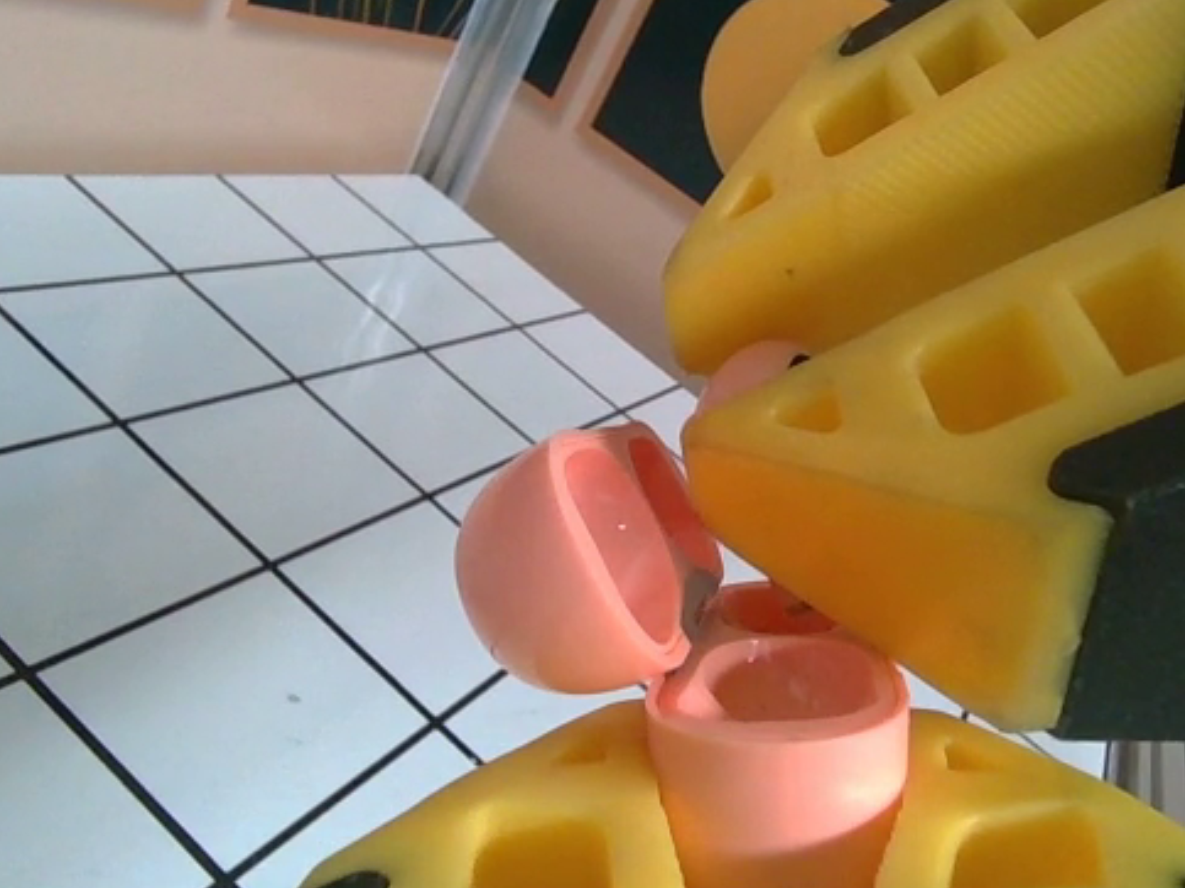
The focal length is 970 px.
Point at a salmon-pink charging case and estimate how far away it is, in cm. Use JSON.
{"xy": [582, 555], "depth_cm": 7.1}
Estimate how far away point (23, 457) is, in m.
0.39
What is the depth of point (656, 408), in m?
0.71
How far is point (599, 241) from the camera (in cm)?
83.0
